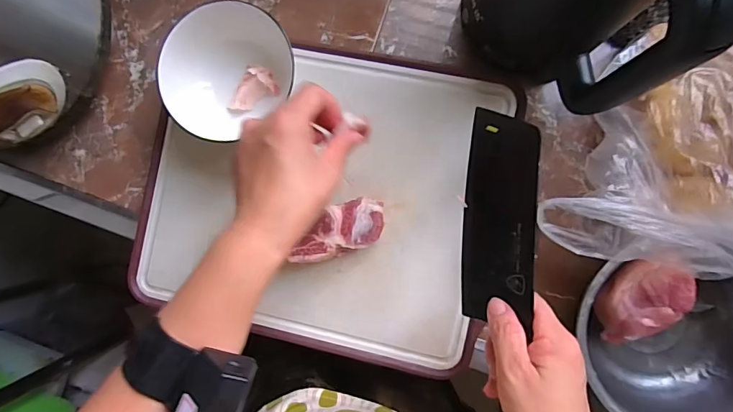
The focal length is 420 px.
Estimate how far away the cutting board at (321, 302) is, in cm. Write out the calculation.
Opposite edges: (131, 257), (471, 326)
Physical span ≈ 35.2 cm
Span in the image = √((471 − 131)² + (326 − 257)²) = 347 px
Distance from the camera = focal length × physical span / span in the image = 420 × 35.2 / 347 = 42.6 cm
